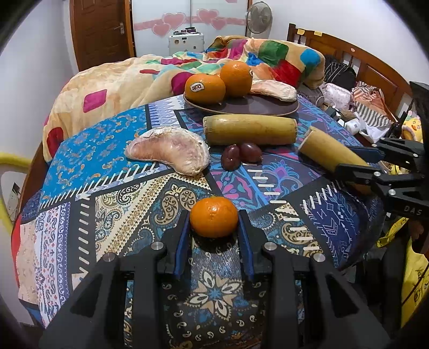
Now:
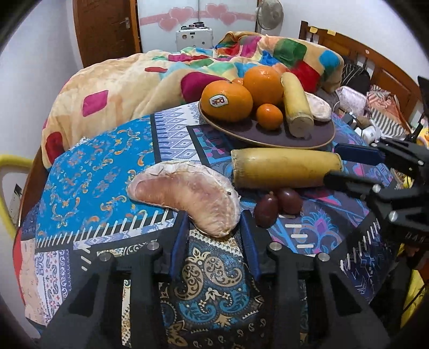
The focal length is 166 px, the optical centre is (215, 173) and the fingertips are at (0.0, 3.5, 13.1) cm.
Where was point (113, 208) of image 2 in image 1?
[113, 166]
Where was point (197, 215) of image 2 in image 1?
[176, 161]
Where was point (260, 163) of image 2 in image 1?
[224, 121]
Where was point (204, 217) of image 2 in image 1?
[181, 161]
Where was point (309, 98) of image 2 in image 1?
[277, 85]
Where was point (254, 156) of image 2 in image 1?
[220, 118]
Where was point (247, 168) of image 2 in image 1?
[213, 126]
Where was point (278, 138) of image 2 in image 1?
[243, 109]
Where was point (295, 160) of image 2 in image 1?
[253, 120]
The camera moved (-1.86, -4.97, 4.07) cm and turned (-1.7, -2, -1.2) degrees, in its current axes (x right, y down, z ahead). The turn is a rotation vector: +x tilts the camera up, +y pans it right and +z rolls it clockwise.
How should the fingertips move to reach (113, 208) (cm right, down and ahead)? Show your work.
Match in image 1: (113, 166)
Lens distortion: too large to triangulate
Depth: about 13.3 cm
Right of the camera: about -9.6 cm
Down from the camera: about 3.3 cm
Offset = (right, down, depth) - fingertips = (-9.6, 3.3, 13.3) - (0.0, 3.5, 13.1) = (-9.6, -0.2, 0.2) cm
Is that point where the fingertips would close? no
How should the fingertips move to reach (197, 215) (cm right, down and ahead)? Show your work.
Match in image 1: (176, 161)
Lens distortion: small
With the camera's turn undone = (176, 161) rotated by (1.7, 2, 1.2) degrees = (182, 155)
Disparity in y = 155 - 215 = -60 px
Pixels from centre = 155 - 173 = -18 px
Depth = (focal length * move down - pixels from centre * move ahead) / disparity = (166 * (-4.97) - (-18) * 4.07) / (-60) = (-825.02 - (-73.26)) / (-60) = -751.76 / (-60) = 12.5 cm
Right of the camera = (x - centre x) * depth / focal length = (197 - 215) * 12.5 / 166 = -1.4 cm
Down from the camera = (y - centre y) * depth / focal length = (215 - 173) * 12.5 / 166 = 3.2 cm
Offset = (right, down, depth) - fingertips = (-1.4, 3.2, 12.5) - (0.0, 3.5, 13.1) = (-1.4, -0.3, -0.6) cm
Is that point where the fingertips would close? yes
